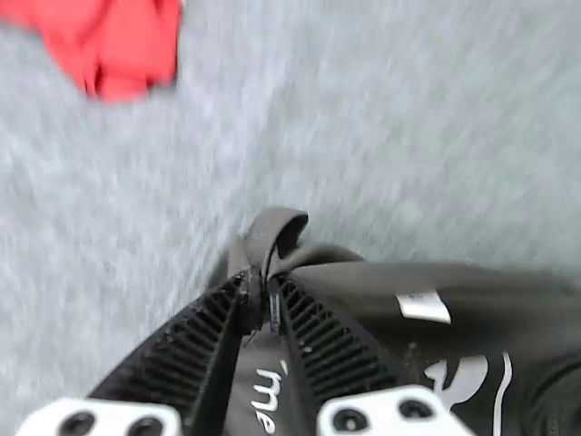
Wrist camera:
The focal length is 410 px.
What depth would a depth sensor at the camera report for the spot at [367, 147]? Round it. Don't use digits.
thirty centimetres
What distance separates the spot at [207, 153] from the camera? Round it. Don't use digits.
twenty-nine centimetres
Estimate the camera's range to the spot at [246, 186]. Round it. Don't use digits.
twenty-nine centimetres
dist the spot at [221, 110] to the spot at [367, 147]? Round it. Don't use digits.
eleven centimetres
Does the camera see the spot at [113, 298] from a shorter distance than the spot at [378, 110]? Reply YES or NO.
YES
